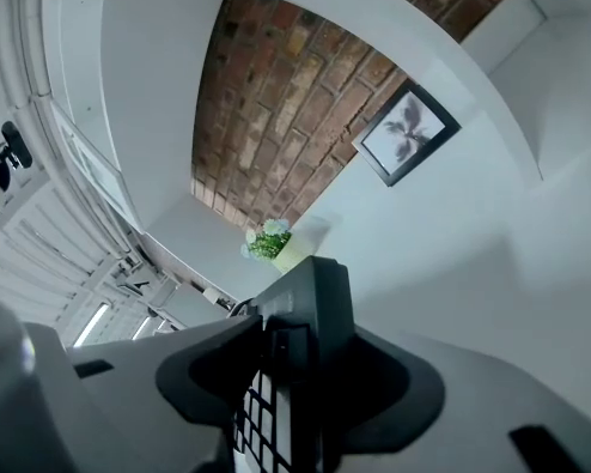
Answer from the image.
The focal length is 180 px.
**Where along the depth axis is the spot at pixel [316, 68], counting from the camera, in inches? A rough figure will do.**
Depth: 11 inches.

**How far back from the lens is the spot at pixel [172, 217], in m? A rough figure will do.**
Looks like 0.60 meters.

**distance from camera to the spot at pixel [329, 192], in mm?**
Its depth is about 416 millimeters.

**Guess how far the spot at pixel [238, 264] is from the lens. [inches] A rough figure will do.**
Estimated at 25 inches.

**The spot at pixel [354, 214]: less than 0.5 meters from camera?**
Yes

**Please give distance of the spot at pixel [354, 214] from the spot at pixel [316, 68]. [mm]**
Just about 324 millimeters.

